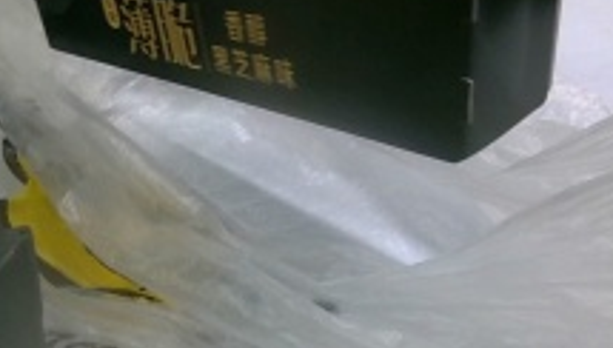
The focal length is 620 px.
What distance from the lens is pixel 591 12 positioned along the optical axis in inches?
15.85

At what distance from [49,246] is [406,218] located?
5.14 inches

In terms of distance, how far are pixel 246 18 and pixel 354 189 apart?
0.335ft

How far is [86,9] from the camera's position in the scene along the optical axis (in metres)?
0.22

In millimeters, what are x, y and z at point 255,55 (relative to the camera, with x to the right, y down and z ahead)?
(-15, -33, 178)

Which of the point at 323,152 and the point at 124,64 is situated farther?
the point at 323,152

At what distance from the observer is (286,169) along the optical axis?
10.53 inches

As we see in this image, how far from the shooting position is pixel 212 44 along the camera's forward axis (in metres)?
0.19

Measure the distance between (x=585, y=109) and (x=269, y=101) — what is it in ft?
0.63

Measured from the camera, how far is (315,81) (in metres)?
0.17

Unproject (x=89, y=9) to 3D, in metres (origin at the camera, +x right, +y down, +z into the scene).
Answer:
(-0.076, -0.058, 0.218)

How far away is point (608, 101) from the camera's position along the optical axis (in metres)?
0.31

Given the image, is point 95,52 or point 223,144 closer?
point 95,52

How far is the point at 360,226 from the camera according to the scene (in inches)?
9.47

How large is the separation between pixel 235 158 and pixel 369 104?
0.12 meters

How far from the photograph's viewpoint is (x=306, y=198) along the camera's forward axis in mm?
254

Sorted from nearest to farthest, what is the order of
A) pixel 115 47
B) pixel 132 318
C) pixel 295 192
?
1. pixel 132 318
2. pixel 115 47
3. pixel 295 192

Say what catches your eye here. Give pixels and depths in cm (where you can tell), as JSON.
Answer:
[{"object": "bag", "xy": [471, 338]}, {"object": "box", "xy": [303, 1], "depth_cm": 15.9}]
